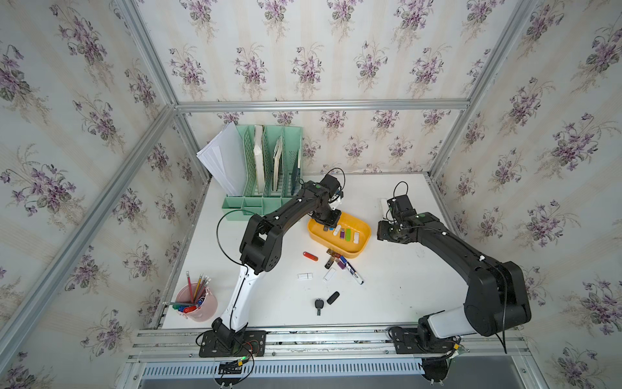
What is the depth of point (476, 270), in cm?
45.8
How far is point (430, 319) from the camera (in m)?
0.647
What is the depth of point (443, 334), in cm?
61.1
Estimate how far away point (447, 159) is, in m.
1.171
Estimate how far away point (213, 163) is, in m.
0.933
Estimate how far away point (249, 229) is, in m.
0.593
